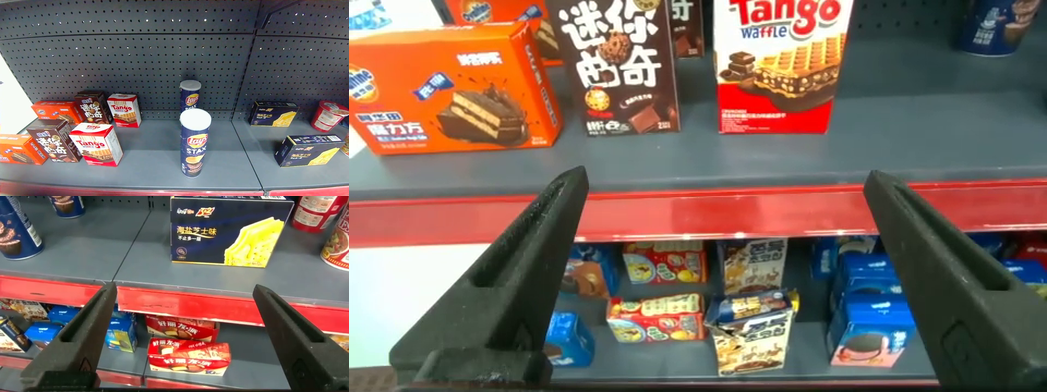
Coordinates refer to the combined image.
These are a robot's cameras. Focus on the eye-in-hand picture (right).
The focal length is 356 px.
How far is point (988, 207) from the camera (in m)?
0.259
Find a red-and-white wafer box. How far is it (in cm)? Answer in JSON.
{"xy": [780, 65], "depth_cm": 27.2}
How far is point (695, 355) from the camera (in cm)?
56.1
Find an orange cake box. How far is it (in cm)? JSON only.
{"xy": [453, 87], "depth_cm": 27.4}
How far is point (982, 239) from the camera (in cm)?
55.6
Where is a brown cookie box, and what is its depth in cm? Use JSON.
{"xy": [617, 65], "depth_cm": 28.0}
